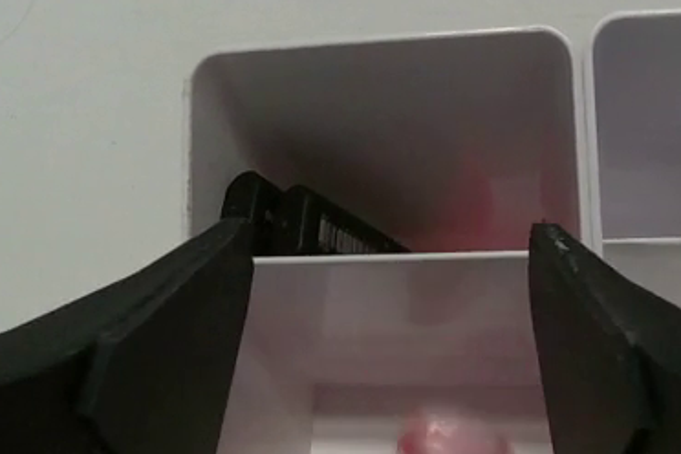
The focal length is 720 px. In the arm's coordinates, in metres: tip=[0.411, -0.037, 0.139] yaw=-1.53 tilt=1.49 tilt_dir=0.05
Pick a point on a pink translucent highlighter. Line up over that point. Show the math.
Pink translucent highlighter: at (453, 453)
Spot straight below the gripper: (403, 289)
Offset right in the picture ≈ 0.004 m
Offset up in the picture ≈ -0.019 m
Picture right, in the arm's axes = (cos(yaw), sin(yaw)) = (cos(-1.53), sin(-1.53)) = (0.041, -0.999)
Picture up, in the arm's axes = (-sin(yaw), cos(yaw)) = (0.999, 0.041)
Move = offset right * picture right + offset up * picture up = 0.004 * (0.041, -0.999) + (-0.019) * (0.999, 0.041) = (-0.019, -0.005) m
New position = tip + move = (0.411, -0.037) + (-0.019, -0.005) = (0.392, -0.042) m
Distance to move = sqrt((-0.019)^2 + (-0.005)^2) = 0.01965 m
Lined up before the move (within 0.02 m)? 0.01965 < 0.02, so yes
